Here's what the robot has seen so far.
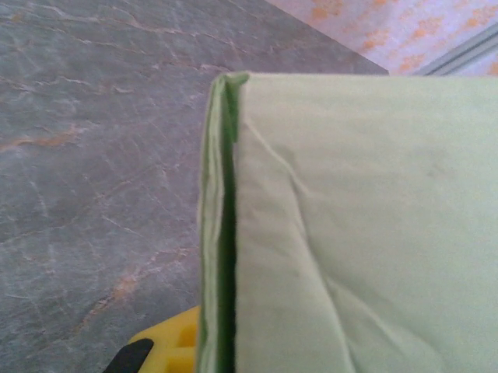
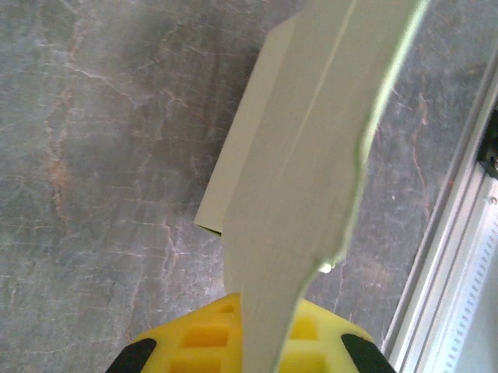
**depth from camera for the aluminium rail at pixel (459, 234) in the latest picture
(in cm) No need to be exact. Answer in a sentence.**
It's 40 cm away.

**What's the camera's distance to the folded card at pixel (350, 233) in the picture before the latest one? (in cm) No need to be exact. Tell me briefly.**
About 5 cm.

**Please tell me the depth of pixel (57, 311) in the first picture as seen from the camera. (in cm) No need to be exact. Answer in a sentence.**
It's 16 cm away.

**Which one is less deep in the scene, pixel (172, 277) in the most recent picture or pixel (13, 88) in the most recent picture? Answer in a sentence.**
Pixel (13, 88) in the most recent picture is nearer the lens.

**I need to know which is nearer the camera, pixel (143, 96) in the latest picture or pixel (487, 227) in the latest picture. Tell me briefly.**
Going with pixel (143, 96) in the latest picture.

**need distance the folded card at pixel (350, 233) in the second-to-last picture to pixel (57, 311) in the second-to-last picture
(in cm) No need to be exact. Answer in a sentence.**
I'd say 17 cm.

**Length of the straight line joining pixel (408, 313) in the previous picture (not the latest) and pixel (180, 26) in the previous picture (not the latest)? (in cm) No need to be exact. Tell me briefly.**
Approximately 31 cm.

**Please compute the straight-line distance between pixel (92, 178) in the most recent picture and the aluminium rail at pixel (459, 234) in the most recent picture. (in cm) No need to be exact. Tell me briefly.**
About 43 cm.

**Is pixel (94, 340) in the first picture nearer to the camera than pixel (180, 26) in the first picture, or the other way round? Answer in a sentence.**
That's pixel (94, 340) in the first picture.

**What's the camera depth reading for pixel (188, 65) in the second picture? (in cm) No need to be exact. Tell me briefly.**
Somewhere near 21 cm.

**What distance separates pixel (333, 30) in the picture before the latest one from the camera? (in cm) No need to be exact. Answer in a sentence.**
It's about 49 cm away.

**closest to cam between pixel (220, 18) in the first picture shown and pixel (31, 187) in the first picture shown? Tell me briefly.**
Looks like pixel (31, 187) in the first picture shown.

